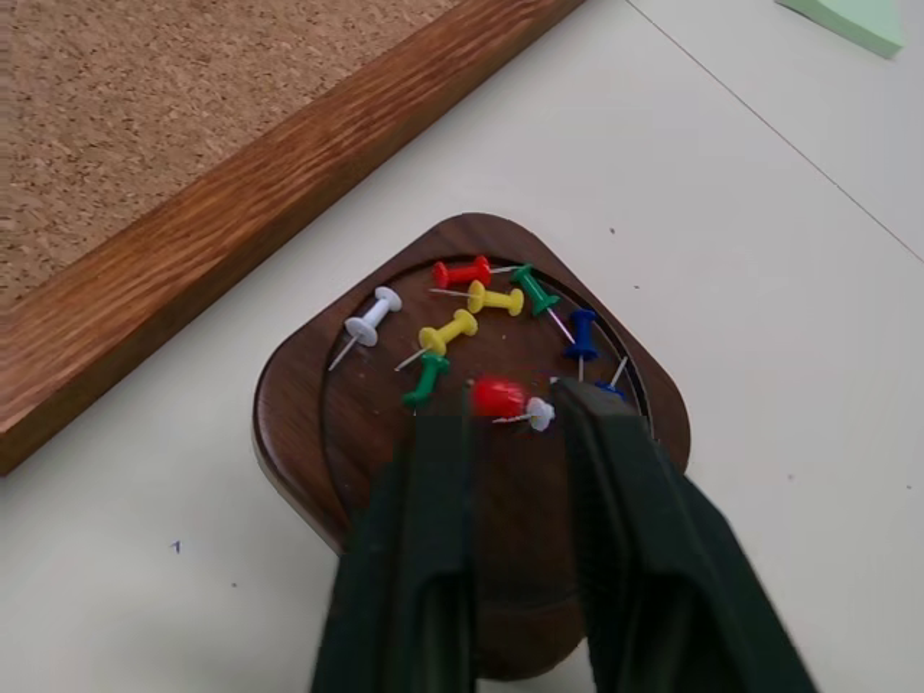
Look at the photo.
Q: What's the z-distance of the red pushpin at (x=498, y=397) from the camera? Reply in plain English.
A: The red pushpin at (x=498, y=397) sits 133 mm from the camera.
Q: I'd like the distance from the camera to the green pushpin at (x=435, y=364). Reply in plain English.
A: The estimated depth of the green pushpin at (x=435, y=364) from the camera is 133 mm.
